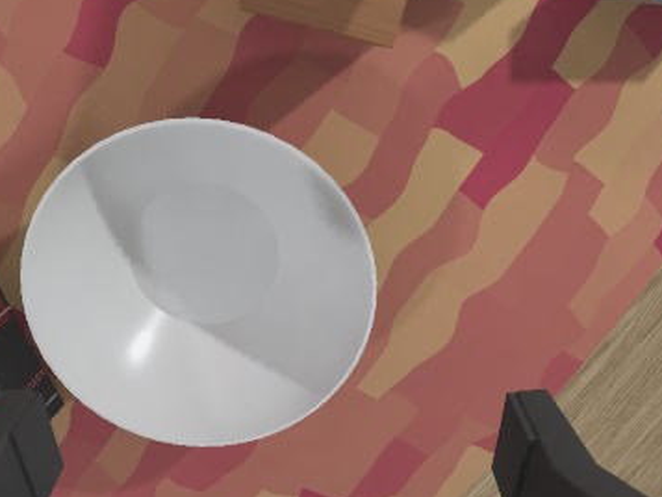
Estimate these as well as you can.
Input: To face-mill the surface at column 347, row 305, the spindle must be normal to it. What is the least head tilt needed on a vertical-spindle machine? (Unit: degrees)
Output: 61
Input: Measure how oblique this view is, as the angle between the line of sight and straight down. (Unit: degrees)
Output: 22
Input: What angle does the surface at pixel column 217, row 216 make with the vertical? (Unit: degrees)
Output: 90
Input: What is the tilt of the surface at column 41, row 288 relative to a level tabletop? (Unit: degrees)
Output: 68
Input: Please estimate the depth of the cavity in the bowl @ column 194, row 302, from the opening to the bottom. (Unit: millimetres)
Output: 38
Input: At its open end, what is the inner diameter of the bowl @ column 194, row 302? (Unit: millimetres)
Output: 108
